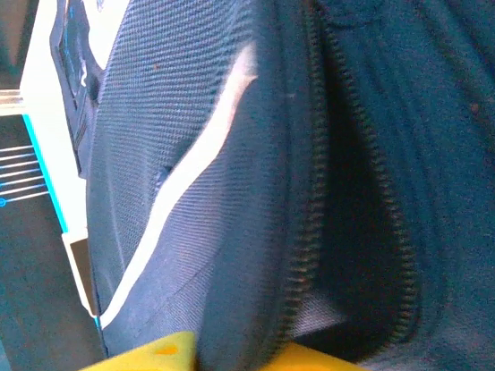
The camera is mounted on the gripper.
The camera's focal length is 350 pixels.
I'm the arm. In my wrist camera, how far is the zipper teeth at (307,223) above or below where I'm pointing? up by 0.040 m
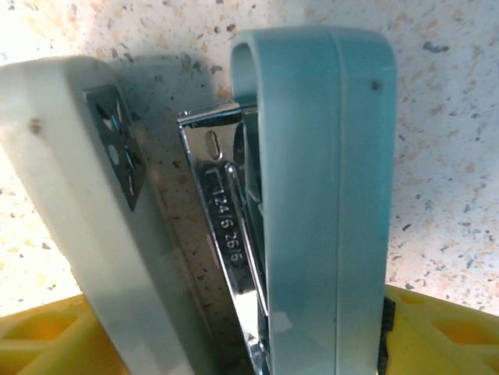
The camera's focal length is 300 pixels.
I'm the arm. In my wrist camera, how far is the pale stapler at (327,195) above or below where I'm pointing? up by 0.046 m
